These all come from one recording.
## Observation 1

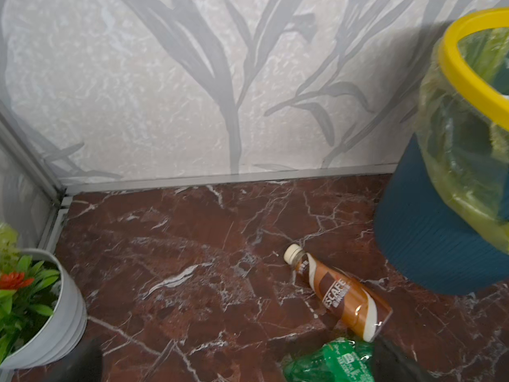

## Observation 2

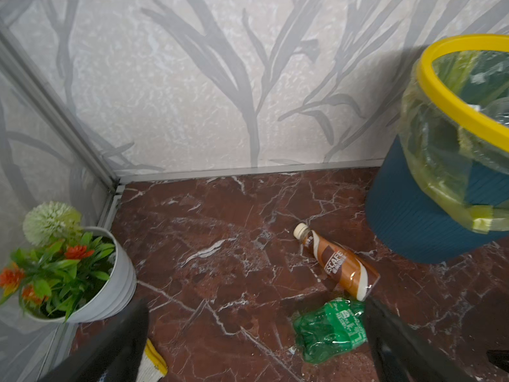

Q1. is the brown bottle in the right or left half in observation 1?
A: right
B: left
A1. A

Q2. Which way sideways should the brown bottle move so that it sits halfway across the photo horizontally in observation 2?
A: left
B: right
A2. A

